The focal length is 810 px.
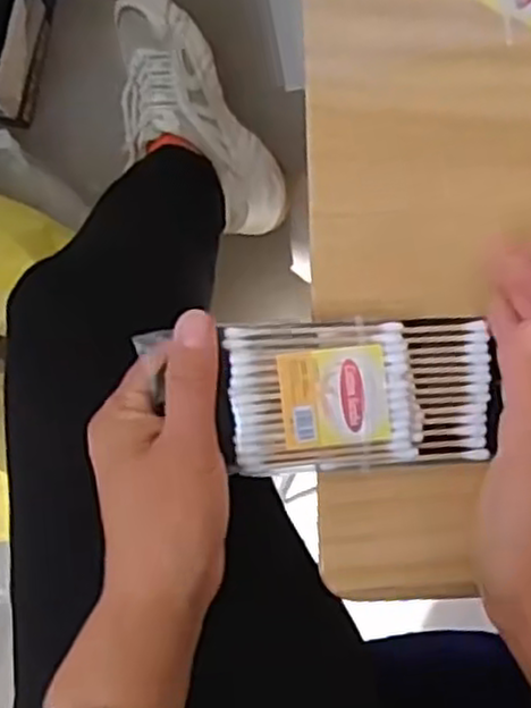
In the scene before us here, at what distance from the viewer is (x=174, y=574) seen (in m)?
0.301

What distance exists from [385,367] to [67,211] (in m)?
0.591

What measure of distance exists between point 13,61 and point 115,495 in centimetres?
59.6

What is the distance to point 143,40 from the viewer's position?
820mm

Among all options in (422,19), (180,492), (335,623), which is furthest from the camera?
(335,623)

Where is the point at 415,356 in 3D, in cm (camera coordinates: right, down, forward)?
(6.3, 0.2, 33.6)

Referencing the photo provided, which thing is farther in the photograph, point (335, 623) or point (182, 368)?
point (335, 623)

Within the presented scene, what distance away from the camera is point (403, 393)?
12.88 inches

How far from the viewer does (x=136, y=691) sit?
0.943 ft

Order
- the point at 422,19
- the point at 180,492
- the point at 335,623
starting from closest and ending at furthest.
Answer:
the point at 180,492, the point at 422,19, the point at 335,623

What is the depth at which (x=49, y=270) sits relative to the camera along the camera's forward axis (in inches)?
20.11

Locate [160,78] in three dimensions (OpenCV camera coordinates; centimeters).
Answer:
(-9.9, -25.8, 78.7)

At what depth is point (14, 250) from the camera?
2.065 ft

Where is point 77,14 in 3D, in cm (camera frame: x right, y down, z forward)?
(-20.2, -36.5, 90.6)

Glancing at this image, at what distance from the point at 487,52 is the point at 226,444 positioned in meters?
0.190

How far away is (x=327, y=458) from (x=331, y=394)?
2.7 cm

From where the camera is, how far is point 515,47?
0.336 m

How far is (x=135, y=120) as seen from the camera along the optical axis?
787mm

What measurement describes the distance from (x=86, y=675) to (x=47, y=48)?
773 millimetres

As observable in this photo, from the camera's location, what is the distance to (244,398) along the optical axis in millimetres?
324

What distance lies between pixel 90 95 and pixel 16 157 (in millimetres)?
133

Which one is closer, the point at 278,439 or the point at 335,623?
the point at 278,439

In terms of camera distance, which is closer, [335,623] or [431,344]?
[431,344]
